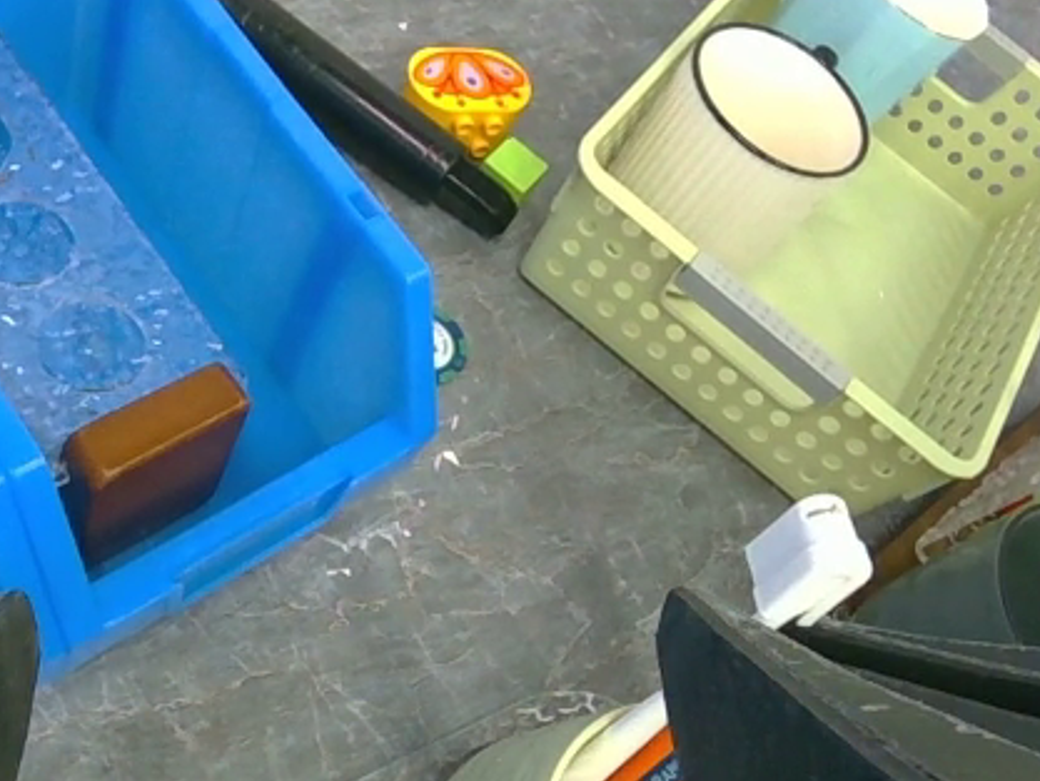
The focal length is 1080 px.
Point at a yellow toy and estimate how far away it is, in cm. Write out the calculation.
Pixel: (472, 93)
Edge pixels: (426, 49), (513, 125)
Size in the image = √((513 − 426)² + (125 − 49)²) = 116 px
Physical size ≈ 5.4 cm
Distance from the camera = focal length × physical size / size in the image = 1080 × 5.4 / 116 = 50.3 cm
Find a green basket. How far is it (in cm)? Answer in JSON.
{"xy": [978, 168], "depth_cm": 61.2}
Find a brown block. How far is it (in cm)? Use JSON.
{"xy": [148, 455], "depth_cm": 32.6}
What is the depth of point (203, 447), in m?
0.35
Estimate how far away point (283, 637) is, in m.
0.40
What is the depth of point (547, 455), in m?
0.47
